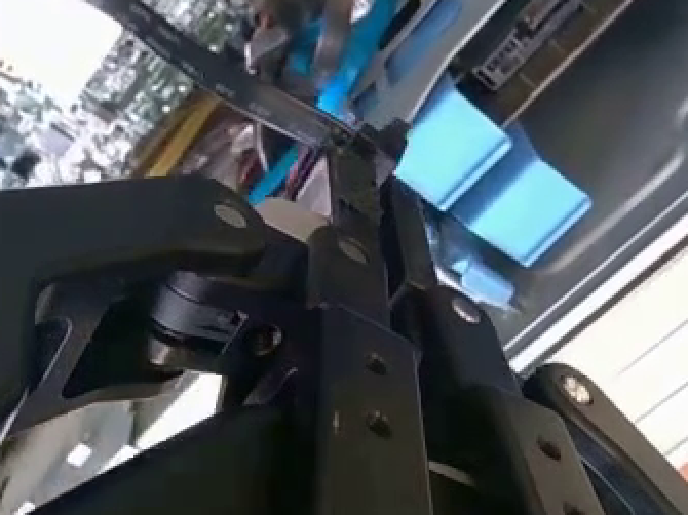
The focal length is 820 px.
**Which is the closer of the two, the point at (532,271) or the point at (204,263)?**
the point at (204,263)

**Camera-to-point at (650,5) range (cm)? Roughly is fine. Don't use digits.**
twenty-six centimetres

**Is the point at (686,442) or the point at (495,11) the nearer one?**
the point at (495,11)

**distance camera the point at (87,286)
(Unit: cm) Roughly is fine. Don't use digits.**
nine centimetres

